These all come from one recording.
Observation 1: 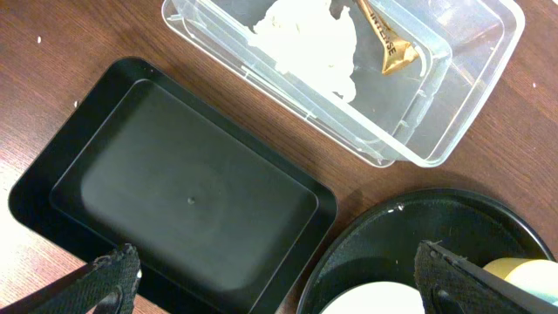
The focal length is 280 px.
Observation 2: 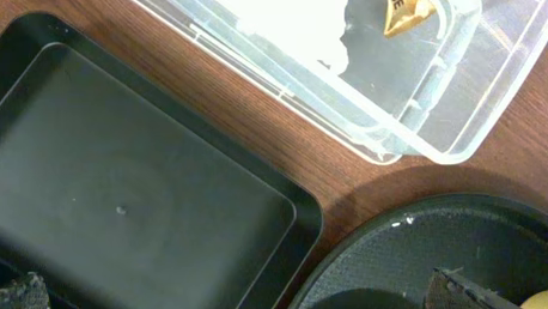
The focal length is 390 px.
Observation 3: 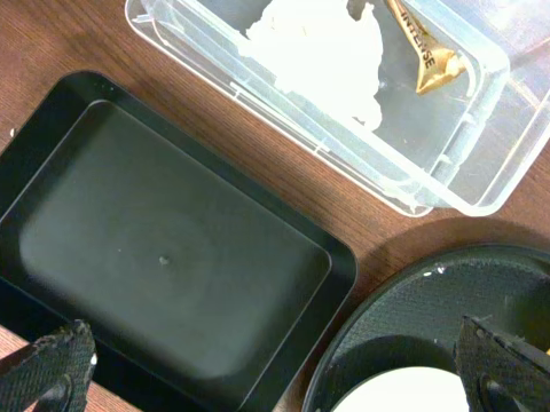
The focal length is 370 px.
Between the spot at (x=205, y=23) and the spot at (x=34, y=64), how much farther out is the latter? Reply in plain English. It's 71 millimetres deeper.
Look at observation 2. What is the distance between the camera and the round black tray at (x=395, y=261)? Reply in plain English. 356 millimetres, roughly.
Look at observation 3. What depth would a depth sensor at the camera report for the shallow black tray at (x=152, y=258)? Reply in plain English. 311 millimetres, roughly.
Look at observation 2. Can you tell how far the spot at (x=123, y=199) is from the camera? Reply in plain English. Estimated at 302 millimetres.
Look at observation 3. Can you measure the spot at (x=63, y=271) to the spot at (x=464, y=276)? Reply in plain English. Around 355 millimetres, point to point.
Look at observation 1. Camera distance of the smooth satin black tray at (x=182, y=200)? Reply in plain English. The smooth satin black tray at (x=182, y=200) sits about 311 millimetres away.
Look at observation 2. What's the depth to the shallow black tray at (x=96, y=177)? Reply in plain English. Roughly 298 millimetres.
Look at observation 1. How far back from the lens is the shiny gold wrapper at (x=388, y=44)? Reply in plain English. It's roughly 326 millimetres from the lens.
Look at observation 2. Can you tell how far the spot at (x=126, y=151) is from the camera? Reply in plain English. Depth: 304 millimetres.
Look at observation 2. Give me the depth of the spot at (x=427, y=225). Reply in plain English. I'd say 364 millimetres.
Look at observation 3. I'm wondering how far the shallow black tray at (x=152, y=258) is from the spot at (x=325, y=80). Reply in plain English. That's roughly 208 millimetres.
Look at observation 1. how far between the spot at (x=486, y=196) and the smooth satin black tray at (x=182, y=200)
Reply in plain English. That's roughly 369 millimetres.
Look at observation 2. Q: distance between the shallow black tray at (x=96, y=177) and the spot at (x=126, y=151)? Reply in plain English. It's about 31 millimetres.
